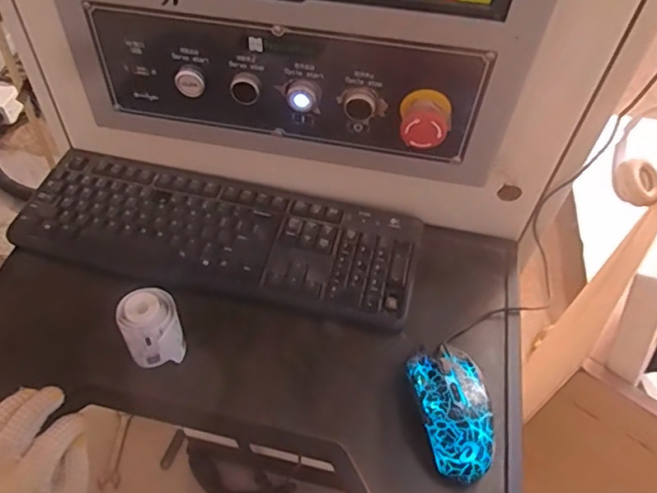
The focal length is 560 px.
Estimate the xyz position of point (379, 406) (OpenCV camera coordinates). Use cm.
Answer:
(4.6, 14.6, 51.5)

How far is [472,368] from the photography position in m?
0.52

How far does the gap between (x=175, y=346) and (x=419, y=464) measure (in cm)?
23.9

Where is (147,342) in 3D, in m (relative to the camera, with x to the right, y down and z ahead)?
(-0.161, 0.086, 0.489)

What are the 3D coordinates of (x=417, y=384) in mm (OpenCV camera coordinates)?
(78, 122, 501)

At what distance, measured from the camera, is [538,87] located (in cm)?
51.0

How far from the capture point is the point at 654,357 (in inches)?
25.85

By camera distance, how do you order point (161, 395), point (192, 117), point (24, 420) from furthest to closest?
point (192, 117)
point (161, 395)
point (24, 420)

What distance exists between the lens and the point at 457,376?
19.82 inches

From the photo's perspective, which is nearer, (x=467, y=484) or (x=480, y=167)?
(x=467, y=484)

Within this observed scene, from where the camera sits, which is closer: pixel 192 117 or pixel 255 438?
pixel 255 438

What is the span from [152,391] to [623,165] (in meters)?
0.85

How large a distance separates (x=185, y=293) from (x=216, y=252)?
0.06 m

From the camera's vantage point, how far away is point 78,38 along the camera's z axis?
53.3 centimetres

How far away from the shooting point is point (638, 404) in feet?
1.91

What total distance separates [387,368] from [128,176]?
1.213 feet

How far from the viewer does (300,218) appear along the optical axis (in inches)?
24.70

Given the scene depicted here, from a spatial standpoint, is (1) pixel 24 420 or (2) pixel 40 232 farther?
(2) pixel 40 232

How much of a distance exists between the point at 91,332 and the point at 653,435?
0.57 metres

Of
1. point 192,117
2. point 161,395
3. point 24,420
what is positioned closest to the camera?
point 24,420

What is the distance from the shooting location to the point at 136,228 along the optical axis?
0.60 m

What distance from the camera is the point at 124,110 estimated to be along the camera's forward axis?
586mm

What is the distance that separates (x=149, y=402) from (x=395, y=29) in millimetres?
396
